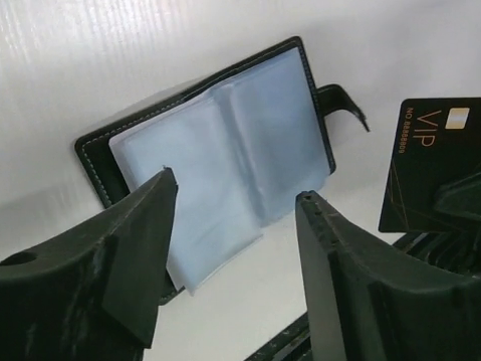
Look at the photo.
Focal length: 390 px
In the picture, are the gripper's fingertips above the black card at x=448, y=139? no
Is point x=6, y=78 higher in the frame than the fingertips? yes
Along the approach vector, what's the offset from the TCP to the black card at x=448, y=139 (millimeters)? 37
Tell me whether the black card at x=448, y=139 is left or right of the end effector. right
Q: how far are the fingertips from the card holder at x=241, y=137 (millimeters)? 81
